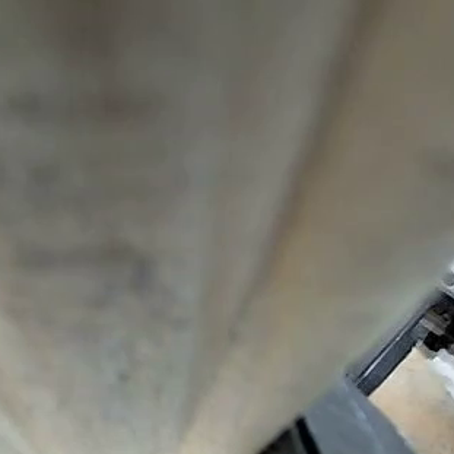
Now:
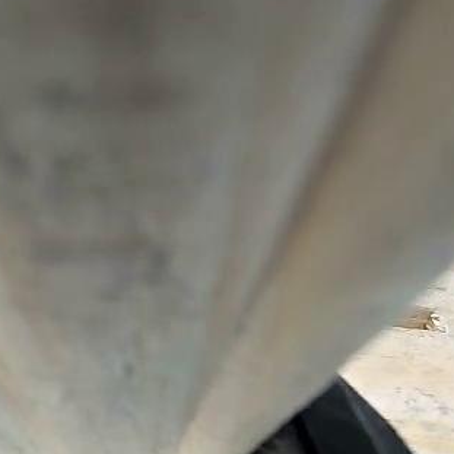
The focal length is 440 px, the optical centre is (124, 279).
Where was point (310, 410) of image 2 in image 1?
on the gripper
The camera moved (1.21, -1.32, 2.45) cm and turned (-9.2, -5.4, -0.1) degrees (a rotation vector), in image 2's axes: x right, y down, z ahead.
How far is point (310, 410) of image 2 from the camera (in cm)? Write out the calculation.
Match in image 1: it moves with the camera, so can't triangulate
Depth ≈ 6.3 cm
